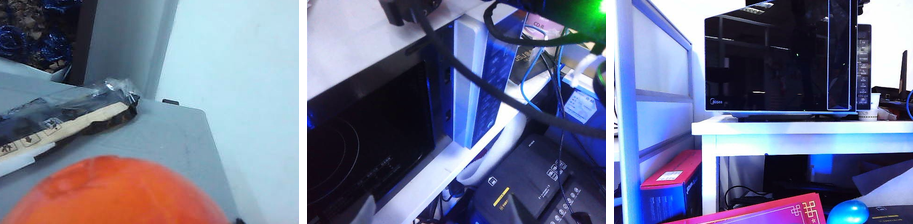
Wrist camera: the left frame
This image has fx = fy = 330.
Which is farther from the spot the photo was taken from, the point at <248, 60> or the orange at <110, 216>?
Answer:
the point at <248, 60>
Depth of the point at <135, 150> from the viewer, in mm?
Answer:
231 millimeters
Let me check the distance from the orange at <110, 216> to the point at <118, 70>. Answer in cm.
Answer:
55.0 centimeters
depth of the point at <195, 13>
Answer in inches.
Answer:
15.2 inches
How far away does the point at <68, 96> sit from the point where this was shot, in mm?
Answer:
264 millimeters
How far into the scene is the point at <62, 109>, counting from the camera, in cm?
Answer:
23.7 centimeters
